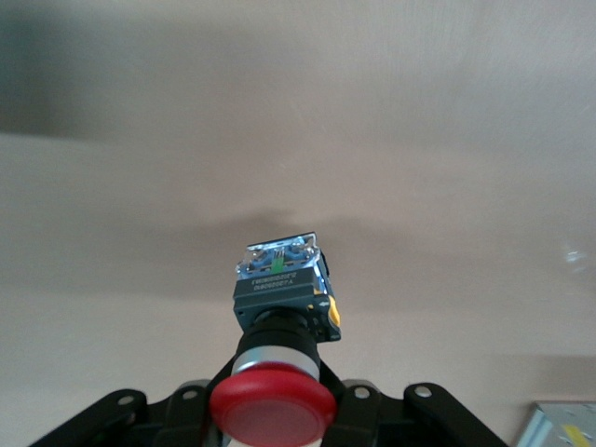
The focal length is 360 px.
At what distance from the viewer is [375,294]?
220 millimetres

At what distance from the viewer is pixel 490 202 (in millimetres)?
193

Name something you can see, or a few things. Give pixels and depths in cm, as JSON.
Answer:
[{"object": "red button", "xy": [274, 410], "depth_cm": 10.0}]

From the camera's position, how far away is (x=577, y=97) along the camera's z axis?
168 mm

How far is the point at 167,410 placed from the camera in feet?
0.333

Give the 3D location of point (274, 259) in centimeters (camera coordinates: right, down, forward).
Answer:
(-1.1, 1.3, 15.3)

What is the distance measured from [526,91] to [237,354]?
17.1 centimetres

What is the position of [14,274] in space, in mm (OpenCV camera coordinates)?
(-164, 27, 205)

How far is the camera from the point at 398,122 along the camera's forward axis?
0.562ft

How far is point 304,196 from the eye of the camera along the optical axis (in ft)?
0.616

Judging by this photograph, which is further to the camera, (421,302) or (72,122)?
(421,302)

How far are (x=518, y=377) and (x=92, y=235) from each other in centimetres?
29.8

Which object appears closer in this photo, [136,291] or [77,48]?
[77,48]

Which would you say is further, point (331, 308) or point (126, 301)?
point (126, 301)

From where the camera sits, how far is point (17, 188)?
0.594 feet

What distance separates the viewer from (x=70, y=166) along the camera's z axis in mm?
177

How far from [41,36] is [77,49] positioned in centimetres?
1.4

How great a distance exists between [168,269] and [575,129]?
0.740ft
